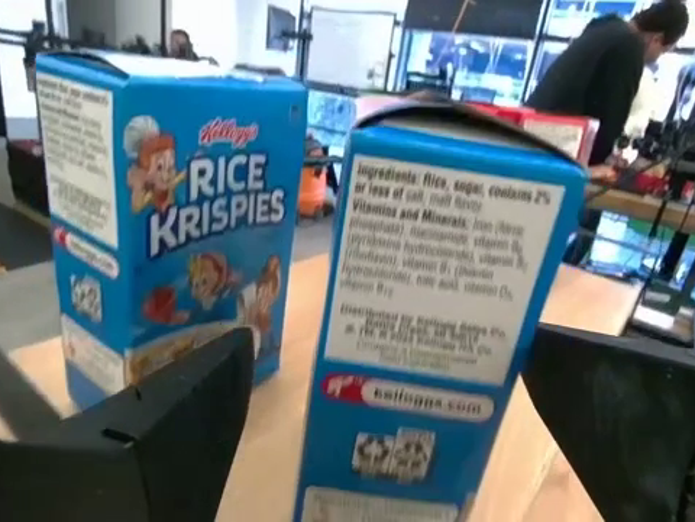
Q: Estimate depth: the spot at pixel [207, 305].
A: 15.9 cm
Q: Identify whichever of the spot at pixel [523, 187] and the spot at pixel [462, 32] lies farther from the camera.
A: The spot at pixel [462, 32]
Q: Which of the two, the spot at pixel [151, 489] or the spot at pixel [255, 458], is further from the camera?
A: The spot at pixel [255, 458]
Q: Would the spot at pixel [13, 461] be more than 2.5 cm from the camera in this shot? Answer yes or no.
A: Yes
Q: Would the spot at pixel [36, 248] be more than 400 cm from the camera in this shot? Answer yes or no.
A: No
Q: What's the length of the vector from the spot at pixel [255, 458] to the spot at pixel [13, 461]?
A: 13.4 cm
